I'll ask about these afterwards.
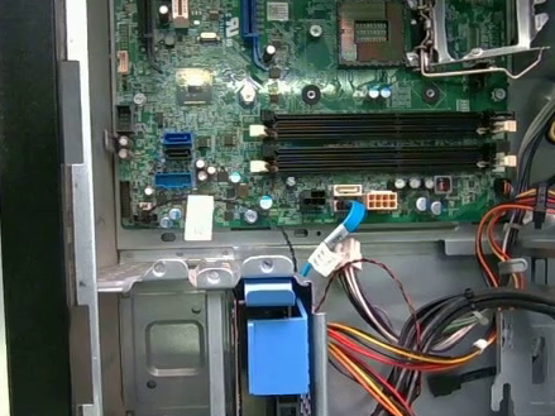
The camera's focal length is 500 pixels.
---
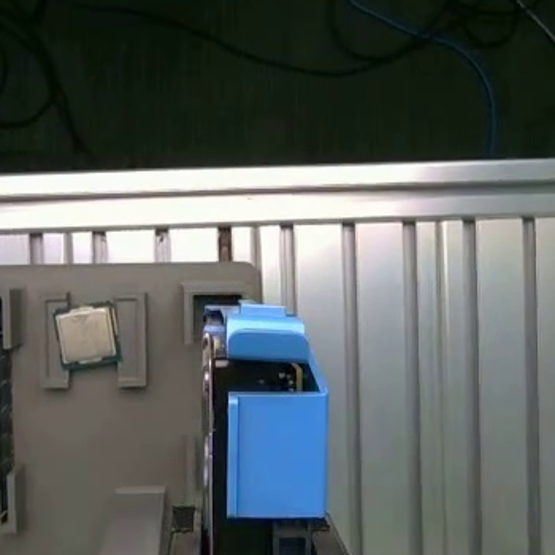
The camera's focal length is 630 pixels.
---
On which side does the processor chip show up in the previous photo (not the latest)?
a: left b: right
b: right
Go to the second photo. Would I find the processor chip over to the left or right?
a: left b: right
a: left
